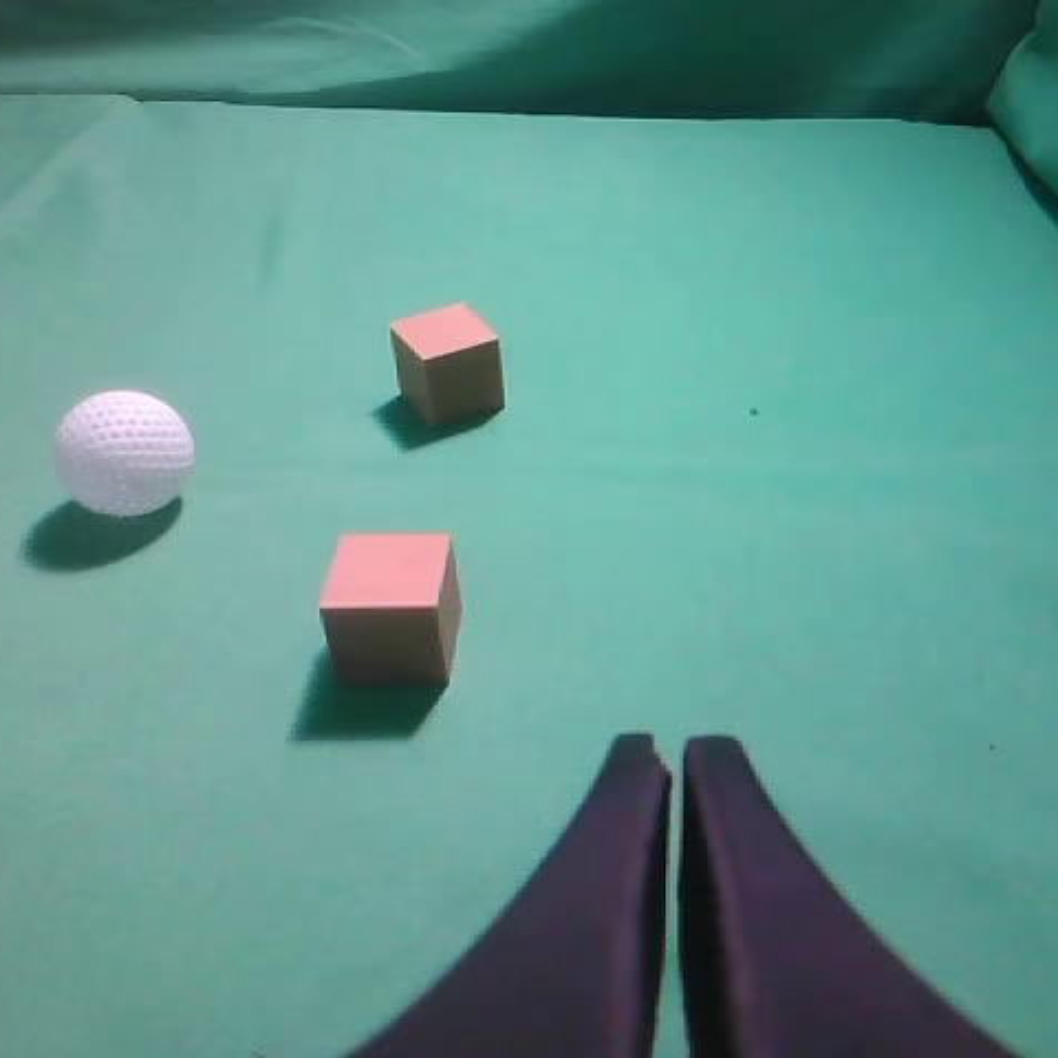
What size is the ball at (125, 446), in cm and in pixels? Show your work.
Physical span ≈ 3.8 cm
Edge pixels: (125, 391), (125, 516)
Apparent span = 516 - 391 = 125 px
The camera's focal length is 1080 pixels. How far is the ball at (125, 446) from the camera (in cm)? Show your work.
Distance from the camera = focal length · physical span / apparent span = 1080 · 3.8 / 125 = 32.8 cm
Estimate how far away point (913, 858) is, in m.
0.254
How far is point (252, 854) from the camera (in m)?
0.250
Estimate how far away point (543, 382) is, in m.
0.415
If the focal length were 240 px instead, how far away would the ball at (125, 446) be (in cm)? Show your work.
Distance from the camera = focal length · physical span / apparent span = 240 · 3.8 / 125 = 7.3 cm
